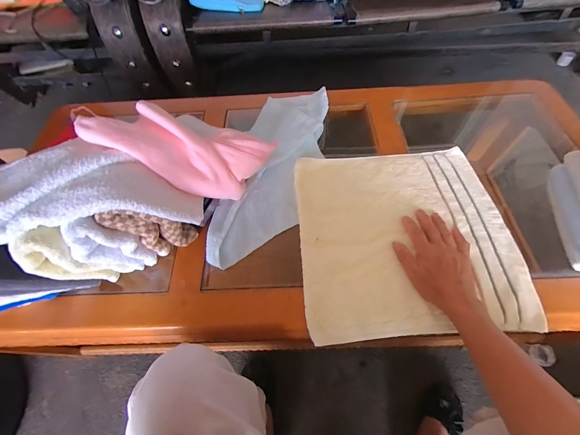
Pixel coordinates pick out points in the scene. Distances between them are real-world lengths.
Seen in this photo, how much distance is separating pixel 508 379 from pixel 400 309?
0.438ft

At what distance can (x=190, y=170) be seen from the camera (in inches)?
16.03

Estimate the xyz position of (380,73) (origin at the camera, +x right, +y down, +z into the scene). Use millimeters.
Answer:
(460, -725, 1328)

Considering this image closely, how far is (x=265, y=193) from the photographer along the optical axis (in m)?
0.498

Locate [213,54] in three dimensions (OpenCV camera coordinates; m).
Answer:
(-0.324, -0.685, 1.105)

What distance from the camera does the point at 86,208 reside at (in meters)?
0.324

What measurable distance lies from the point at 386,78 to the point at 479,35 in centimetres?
38.5

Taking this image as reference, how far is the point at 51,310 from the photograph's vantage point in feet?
1.403

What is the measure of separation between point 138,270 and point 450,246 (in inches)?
20.48

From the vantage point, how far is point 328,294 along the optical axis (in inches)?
16.07

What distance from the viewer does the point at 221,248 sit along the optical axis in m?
0.435

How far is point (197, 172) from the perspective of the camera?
41.2 centimetres

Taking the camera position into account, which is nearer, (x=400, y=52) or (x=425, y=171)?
(x=425, y=171)

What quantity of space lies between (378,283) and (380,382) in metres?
0.422

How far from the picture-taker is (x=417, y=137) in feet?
3.693

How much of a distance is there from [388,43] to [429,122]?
39.0 centimetres

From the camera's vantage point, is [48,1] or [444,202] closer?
[444,202]

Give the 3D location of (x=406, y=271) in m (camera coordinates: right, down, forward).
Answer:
(0.182, 0.084, 0.410)

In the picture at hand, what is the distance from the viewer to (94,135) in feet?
1.183

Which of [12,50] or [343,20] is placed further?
[12,50]

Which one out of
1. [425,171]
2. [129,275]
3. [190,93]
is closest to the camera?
[129,275]

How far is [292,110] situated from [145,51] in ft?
2.379

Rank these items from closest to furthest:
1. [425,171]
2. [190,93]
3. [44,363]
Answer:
[425,171]
[44,363]
[190,93]
